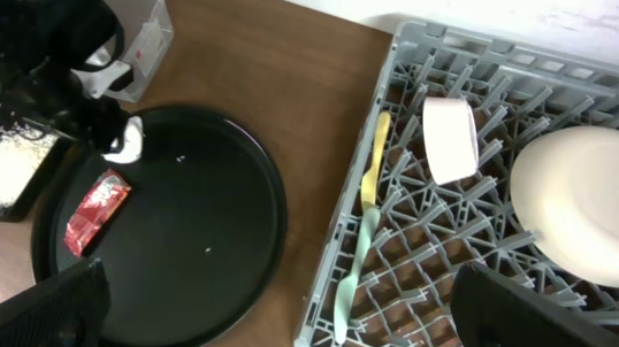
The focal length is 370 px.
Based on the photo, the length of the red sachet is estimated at 12.1cm.
